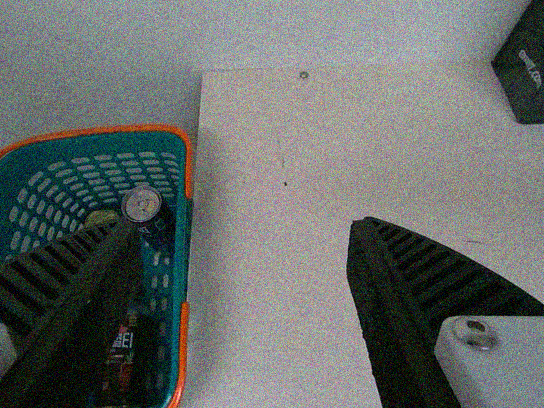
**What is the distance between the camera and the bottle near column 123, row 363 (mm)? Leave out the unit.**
472

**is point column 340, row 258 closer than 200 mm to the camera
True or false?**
false

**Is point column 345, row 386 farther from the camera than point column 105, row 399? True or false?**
false

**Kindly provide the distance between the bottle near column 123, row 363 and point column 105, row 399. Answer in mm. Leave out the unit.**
45

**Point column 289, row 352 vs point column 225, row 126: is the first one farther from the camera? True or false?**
false

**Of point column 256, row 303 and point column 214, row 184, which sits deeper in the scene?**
point column 214, row 184

